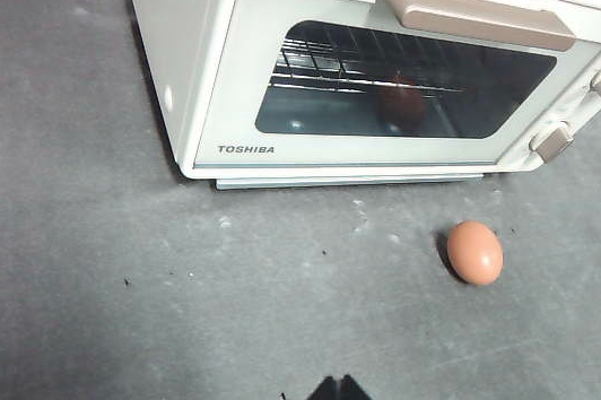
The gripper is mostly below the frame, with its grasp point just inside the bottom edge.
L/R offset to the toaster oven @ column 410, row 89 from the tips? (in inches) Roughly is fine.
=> For the toaster oven @ column 410, row 89: 2 in right.
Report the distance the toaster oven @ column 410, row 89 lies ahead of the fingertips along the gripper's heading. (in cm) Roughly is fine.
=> Roughly 28 cm.
